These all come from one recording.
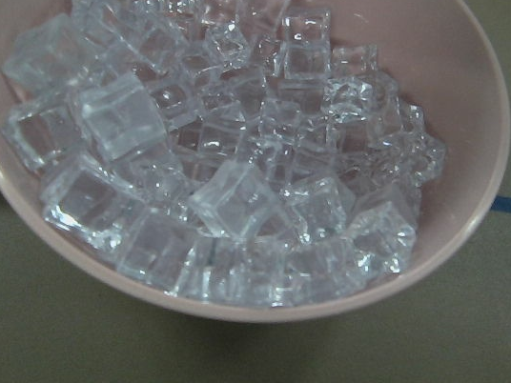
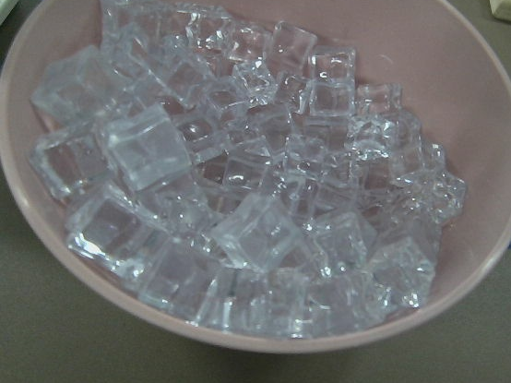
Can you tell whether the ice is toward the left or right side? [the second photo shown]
left

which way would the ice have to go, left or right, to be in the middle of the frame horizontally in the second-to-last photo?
right

